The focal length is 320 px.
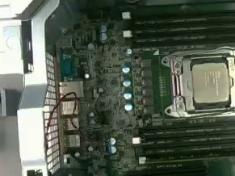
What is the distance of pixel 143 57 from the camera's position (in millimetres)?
361

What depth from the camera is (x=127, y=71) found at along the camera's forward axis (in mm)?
354

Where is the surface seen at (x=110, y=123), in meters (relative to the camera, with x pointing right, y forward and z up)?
(-0.008, 0.357, -0.039)

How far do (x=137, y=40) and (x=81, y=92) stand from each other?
0.088 m

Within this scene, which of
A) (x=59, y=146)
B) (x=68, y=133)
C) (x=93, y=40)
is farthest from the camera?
(x=93, y=40)

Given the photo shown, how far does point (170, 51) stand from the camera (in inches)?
14.18

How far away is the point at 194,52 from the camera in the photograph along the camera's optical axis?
14.09 inches

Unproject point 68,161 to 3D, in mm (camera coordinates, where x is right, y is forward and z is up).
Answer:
(-51, 336, -77)

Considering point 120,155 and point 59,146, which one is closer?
point 59,146

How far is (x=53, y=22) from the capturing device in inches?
10.46

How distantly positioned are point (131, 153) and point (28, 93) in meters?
0.169

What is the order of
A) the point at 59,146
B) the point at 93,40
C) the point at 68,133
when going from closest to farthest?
the point at 59,146, the point at 68,133, the point at 93,40

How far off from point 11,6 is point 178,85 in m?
0.201

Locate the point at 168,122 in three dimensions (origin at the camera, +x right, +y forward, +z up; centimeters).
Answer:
(5.7, 35.6, -3.8)

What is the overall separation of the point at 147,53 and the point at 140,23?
0.113 feet

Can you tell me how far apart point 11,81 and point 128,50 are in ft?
0.458

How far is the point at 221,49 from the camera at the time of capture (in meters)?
0.358

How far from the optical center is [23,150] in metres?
0.206

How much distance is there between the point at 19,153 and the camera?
36.8 cm

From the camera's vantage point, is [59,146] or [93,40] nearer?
[59,146]

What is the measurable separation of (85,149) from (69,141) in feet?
0.076

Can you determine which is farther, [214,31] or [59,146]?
[214,31]

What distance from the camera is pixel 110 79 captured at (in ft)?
1.182
